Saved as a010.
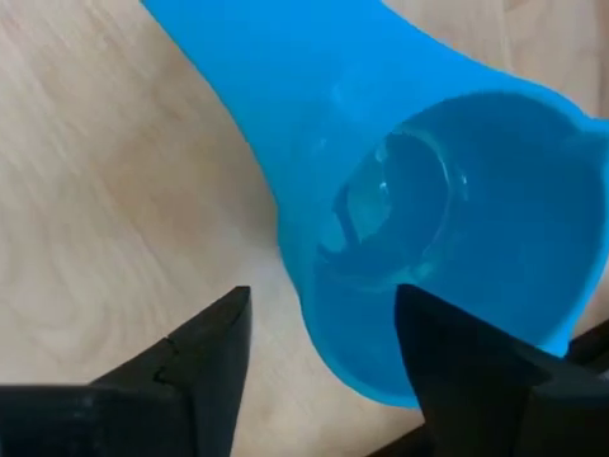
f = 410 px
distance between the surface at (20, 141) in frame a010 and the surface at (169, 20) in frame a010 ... 5 cm.
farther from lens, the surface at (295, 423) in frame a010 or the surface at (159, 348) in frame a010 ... The surface at (295, 423) in frame a010.
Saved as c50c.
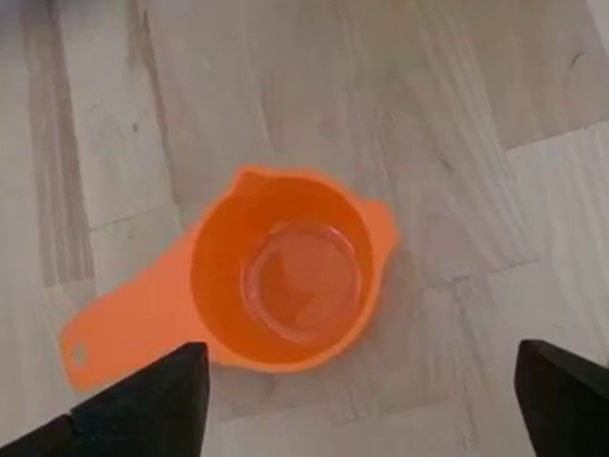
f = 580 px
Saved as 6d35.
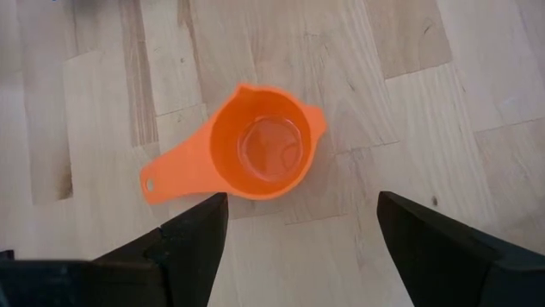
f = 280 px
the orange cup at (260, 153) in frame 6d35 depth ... 21 cm.
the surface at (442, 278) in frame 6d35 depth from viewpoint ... 7 cm.
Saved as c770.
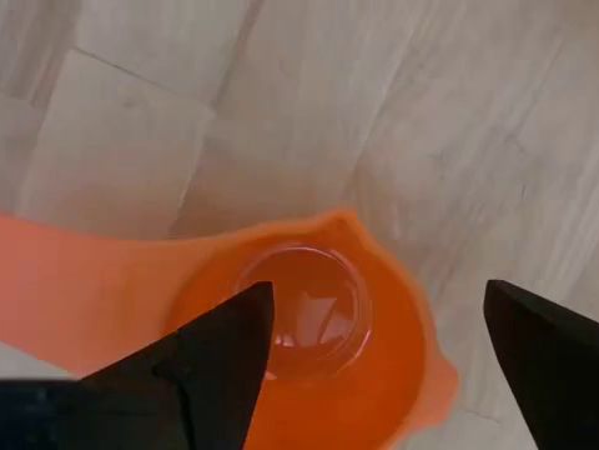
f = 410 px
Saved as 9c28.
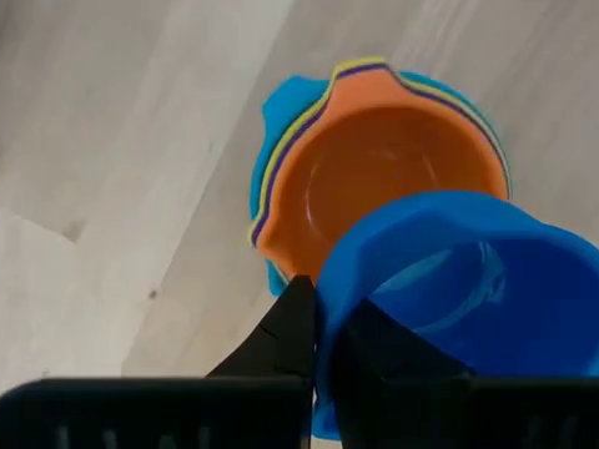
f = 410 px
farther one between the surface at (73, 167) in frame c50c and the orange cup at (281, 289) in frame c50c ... The surface at (73, 167) in frame c50c.
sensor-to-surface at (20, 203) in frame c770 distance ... 14 cm.
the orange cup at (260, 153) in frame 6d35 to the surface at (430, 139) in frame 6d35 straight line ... 12 cm.
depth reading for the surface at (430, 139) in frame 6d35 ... 19 cm.
